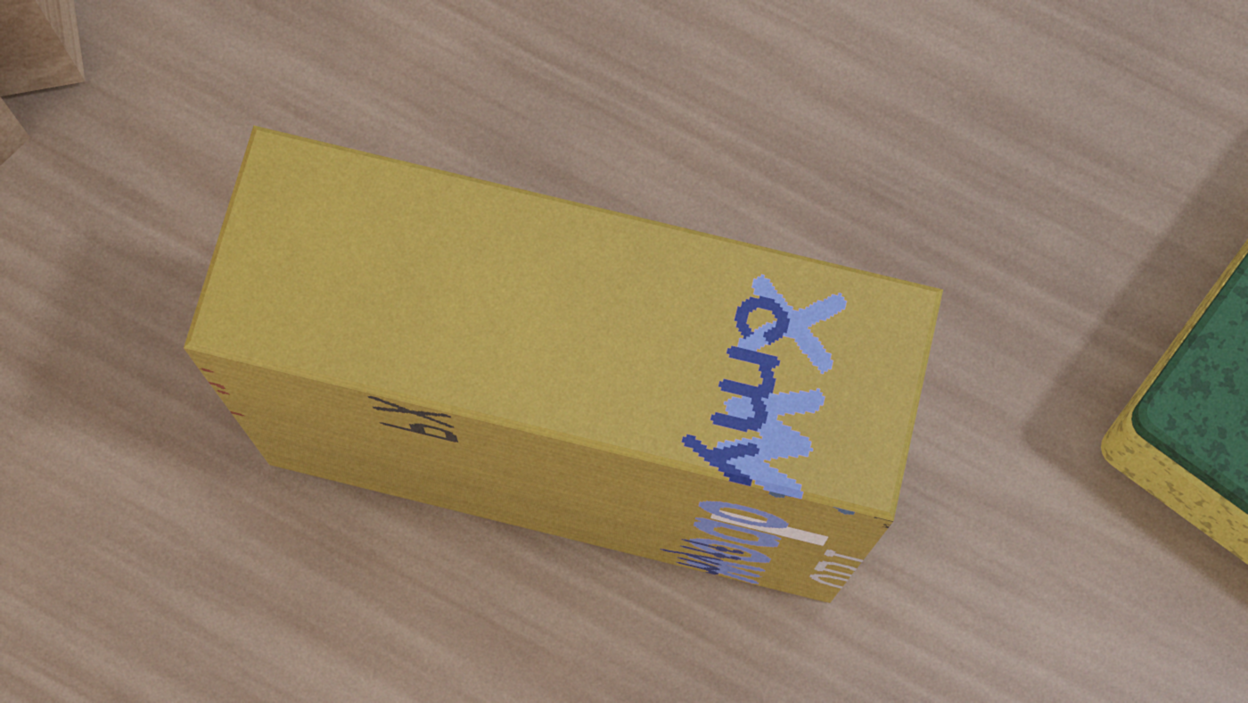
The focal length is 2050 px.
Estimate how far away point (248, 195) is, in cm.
25.4
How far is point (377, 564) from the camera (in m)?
0.313
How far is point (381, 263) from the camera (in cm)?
25.2
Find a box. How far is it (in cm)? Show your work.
Pixel: (562, 364)
Edge pixels: (204, 283), (907, 451)
Size in pixels = sqrt((907 - 204)^2 + (451 - 283)^2) = 723 px
True size ≈ 8.8 cm
Distance = focal length * true size / size in pixels = 2050 * 8.8 / 723 = 25.0 cm
